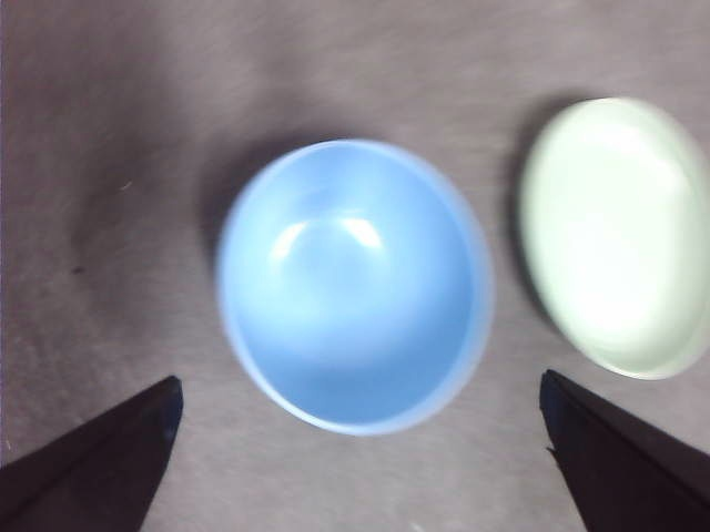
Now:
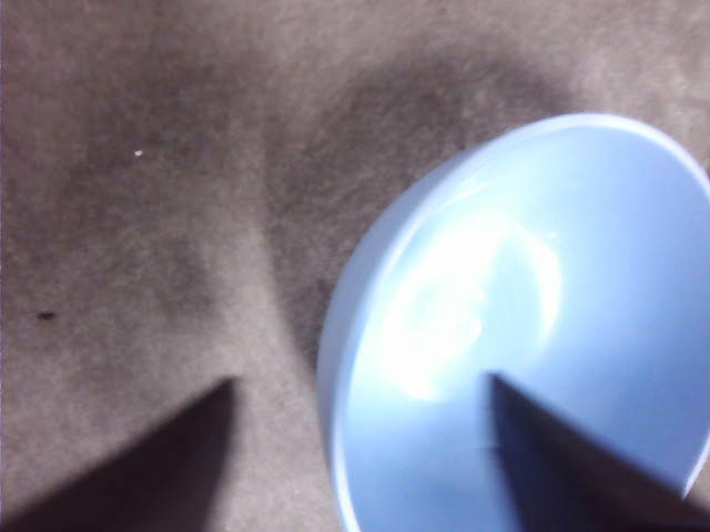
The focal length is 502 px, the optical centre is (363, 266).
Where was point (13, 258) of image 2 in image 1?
[61, 239]
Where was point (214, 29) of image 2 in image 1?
[166, 124]
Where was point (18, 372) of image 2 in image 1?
[61, 301]
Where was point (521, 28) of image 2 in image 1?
[344, 113]
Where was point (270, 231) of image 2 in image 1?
[201, 226]
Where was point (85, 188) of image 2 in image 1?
[100, 204]
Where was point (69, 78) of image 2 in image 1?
[92, 150]
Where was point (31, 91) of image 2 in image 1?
[73, 157]
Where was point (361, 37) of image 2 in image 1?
[247, 123]
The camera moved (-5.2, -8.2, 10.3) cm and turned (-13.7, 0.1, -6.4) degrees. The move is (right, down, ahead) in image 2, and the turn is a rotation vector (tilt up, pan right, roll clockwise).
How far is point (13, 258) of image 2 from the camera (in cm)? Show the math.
In image 1: (61, 239)
Lens distortion: small
With the camera's turn undone = (61, 239) rotated by (13.7, -0.1, 6.4) degrees = (56, 79)
Shift in y = 79 − 258 = -179 px
Pixels from centre = 79 − 266 = -187 px
Depth = (focal length × move down − pixels from centre × move ahead) ÷ shift = (502 × (-8.2) − (-187) × 10.3) ÷ (-179) = (-4116.4 − (-1926.1)) ÷ (-179) = -2190.3 ÷ (-179) = 12.2 cm
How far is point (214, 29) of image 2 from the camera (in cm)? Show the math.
In image 1: (166, 124)
Lens distortion: small
With the camera's turn undone = (166, 124) rotated by (13.7, -0.1, 6.4) degrees = (169, -43)
Shift in y = -43 − 29 = -72 px
Pixels from centre = -43 − 266 = -309 px
Depth = (focal length × move down − pixels from centre × move ahead) ÷ shift = (502 × (-8.2) − (-309) × 10.3) ÷ (-72) = (-4116.4 − (-3182.7)) ÷ (-72) = -933.7 ÷ (-72) = 13.0 cm
